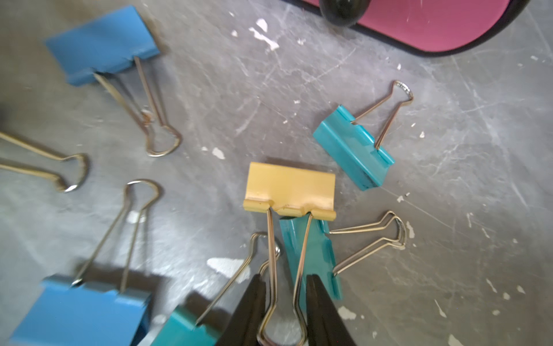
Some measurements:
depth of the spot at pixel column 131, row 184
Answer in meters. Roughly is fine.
0.12 meters

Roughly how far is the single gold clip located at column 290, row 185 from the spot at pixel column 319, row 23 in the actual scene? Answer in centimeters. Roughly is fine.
12 centimeters

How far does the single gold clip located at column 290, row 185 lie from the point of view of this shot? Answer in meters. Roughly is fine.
0.11 meters

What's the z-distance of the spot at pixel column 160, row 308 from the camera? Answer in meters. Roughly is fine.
0.11 meters

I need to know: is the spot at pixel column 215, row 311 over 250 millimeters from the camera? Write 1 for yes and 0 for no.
0

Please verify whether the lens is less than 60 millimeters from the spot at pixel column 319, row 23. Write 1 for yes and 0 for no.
0

